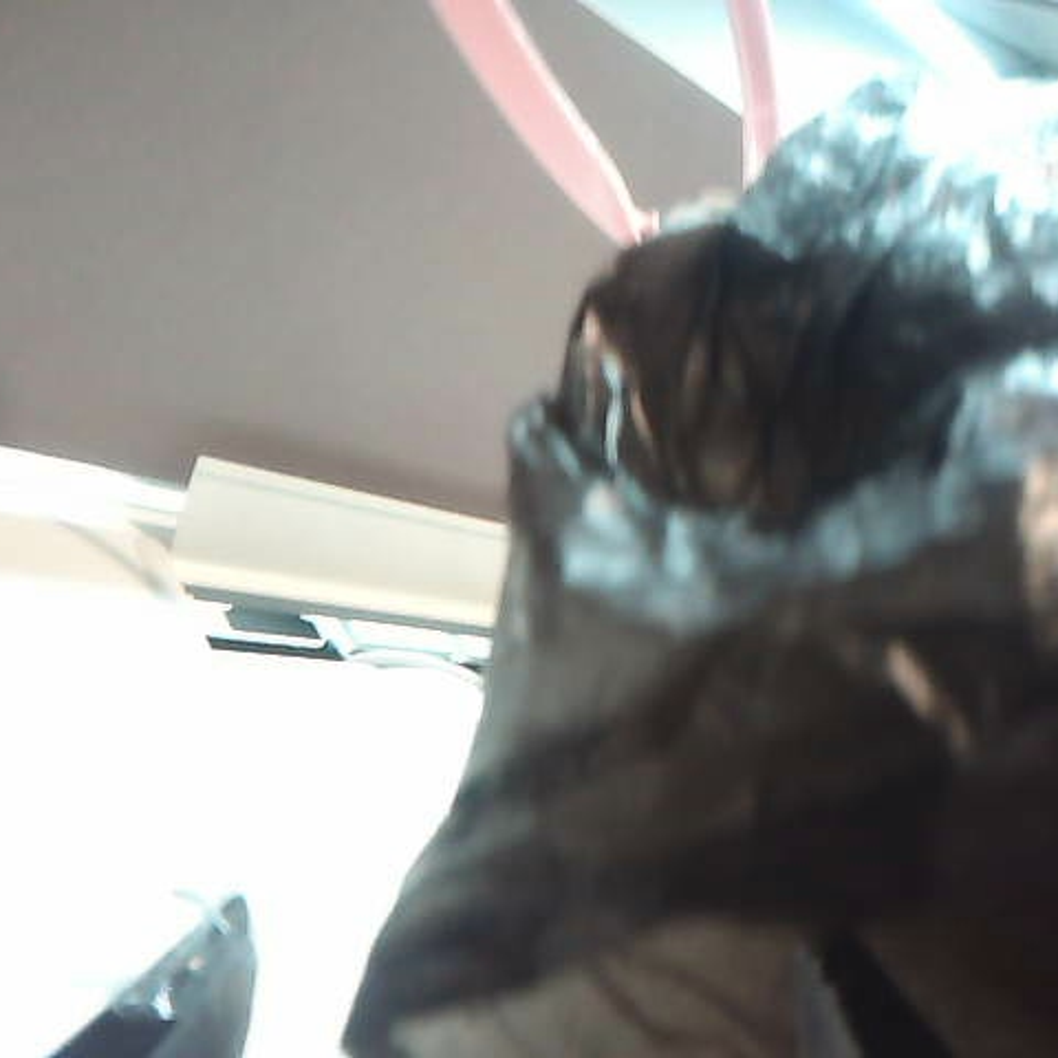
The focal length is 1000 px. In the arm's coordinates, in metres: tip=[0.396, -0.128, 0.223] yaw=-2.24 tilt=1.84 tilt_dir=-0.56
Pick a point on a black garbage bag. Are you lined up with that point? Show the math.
Black garbage bag: at (779, 452)
Going straight down, the gripper lands: below the image
Error right in the image ≈ 0.006 m
Error up in the image ≈ 0.010 m
Image right, in the arm's axes = (cos(yaw), sin(yaw)) = (cos(-2.24), sin(-2.24)) = (-0.620, -0.784)
Image up, in the arm's axes = (-sin(yaw), cos(yaw)) = (0.784, -0.620)
Move = error right × image right + error up × image up = 0.006 × (-0.620, -0.784) + 0.010 × (0.784, -0.620) = (0.004, -0.011) m
New position = tip + move = (0.396, -0.128) + (0.004, -0.011) = (0.400, -0.139) m
Distance to move = √(0.004² + (-0.011)²) = 0.012 m
Lined up (within 0.02 m)? 0.012 < 0.02, so yes
